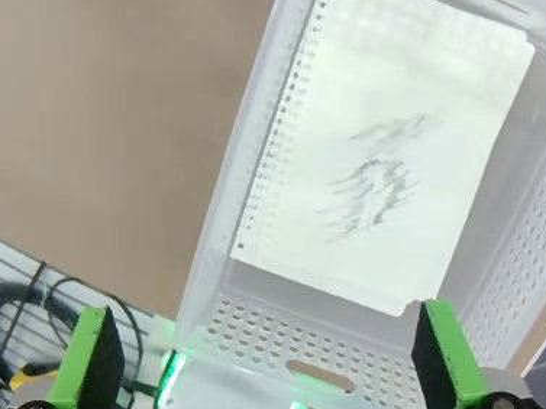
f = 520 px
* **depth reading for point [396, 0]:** 31.3 centimeters
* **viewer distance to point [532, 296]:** 29.8 centimeters
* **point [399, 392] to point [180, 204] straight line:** 21.8 centimeters
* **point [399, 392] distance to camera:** 37.2 centimeters
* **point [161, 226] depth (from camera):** 40.6 centimeters
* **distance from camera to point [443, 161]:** 34.5 centimeters
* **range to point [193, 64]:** 35.6 centimeters
